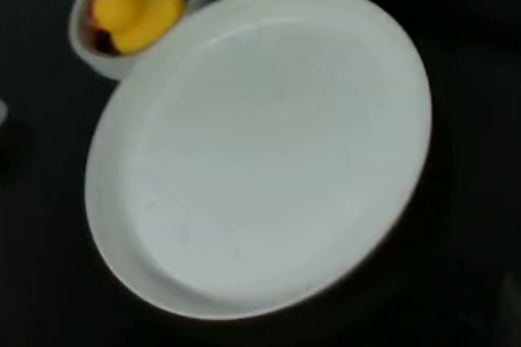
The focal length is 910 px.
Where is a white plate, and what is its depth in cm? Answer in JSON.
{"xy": [258, 148], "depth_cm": 46.7}
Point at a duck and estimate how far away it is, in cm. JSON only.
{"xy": [135, 17], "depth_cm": 52.7}
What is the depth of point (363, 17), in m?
0.469
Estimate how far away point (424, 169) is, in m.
0.422
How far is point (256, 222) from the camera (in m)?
0.446
